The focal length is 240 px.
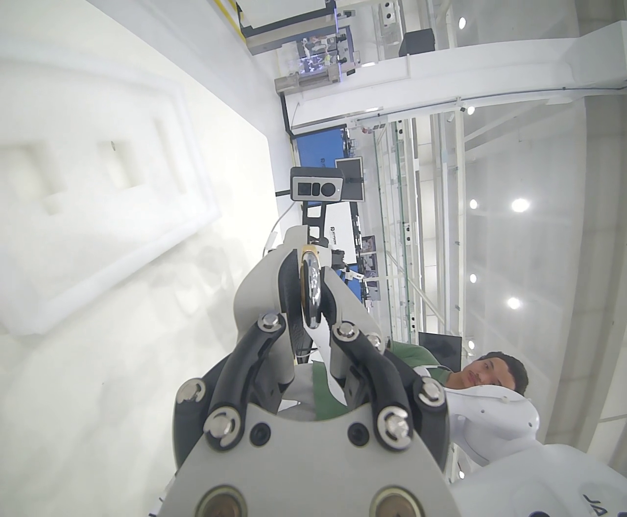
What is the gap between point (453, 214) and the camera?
4.732 metres

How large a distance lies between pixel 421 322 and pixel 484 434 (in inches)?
244.79

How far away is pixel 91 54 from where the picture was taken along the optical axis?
0.751 feet

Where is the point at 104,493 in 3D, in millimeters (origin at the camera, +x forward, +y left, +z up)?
(211, 212, -231)

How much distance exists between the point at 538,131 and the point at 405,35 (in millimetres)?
2329

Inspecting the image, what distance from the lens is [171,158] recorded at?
31.4 centimetres

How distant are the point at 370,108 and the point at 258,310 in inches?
167.47

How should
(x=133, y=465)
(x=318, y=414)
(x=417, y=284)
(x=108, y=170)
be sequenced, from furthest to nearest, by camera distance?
(x=417, y=284), (x=318, y=414), (x=133, y=465), (x=108, y=170)

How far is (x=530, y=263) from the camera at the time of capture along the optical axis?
3409 mm

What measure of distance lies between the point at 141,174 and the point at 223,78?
100.42 inches

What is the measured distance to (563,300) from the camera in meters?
2.986

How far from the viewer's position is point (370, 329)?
0.097m

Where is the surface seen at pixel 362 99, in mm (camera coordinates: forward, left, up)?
(3460, -812, 2581)

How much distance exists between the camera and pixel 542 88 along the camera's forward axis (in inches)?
104.09

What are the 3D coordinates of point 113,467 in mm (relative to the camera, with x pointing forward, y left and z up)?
(226, 210, -213)

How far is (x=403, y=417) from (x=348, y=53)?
16.084 feet

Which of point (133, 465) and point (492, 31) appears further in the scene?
point (492, 31)

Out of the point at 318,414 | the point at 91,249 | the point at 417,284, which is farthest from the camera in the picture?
the point at 417,284

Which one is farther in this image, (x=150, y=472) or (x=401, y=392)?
(x=150, y=472)

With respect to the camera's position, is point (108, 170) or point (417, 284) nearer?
point (108, 170)

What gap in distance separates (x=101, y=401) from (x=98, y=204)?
0.657ft

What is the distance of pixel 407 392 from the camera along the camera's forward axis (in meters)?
0.075

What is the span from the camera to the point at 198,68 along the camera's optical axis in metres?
1.727
